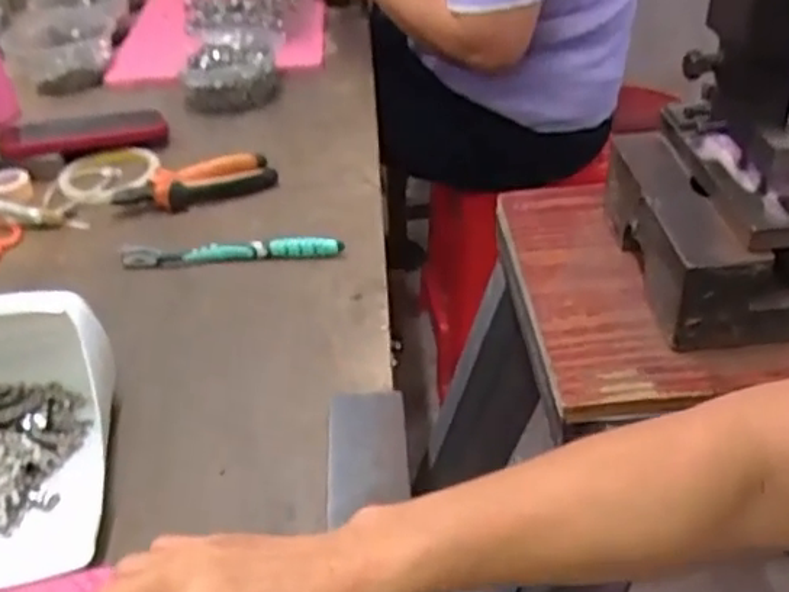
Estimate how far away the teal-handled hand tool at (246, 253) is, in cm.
68.9
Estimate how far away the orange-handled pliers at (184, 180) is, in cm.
76.8
